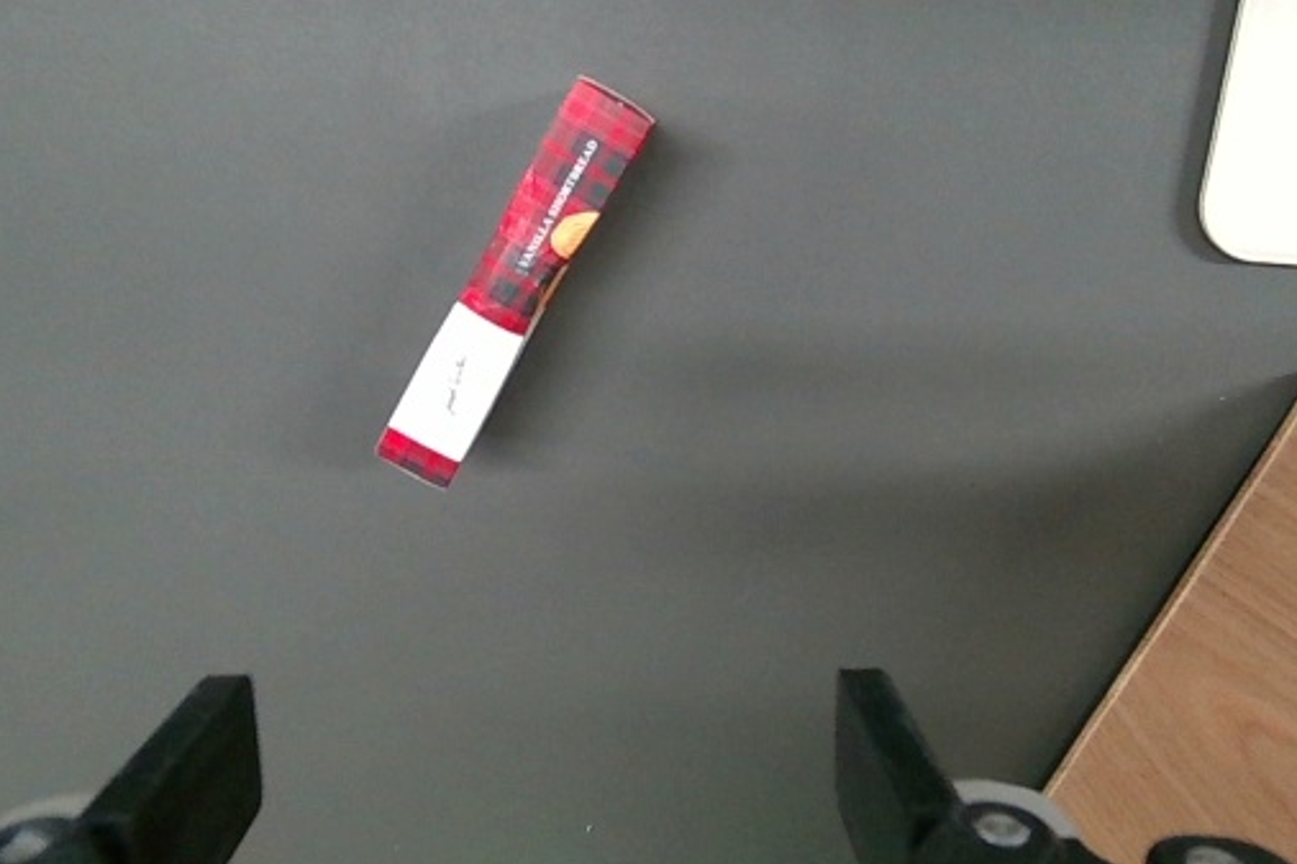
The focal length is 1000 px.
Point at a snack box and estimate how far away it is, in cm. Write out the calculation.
Position in the image: (519, 280)
Edge pixels: (411, 472), (619, 95)
Span in pixels = √((619 - 411)² + (472 - 95)²) = 431 px
True span ≈ 21.5 cm
Depth = focal length × true span / span in pixels = 1000 × 21.5 / 431 = 49.9 cm
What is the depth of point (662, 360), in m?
0.563
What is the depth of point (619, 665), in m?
0.613
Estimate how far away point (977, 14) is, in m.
0.514
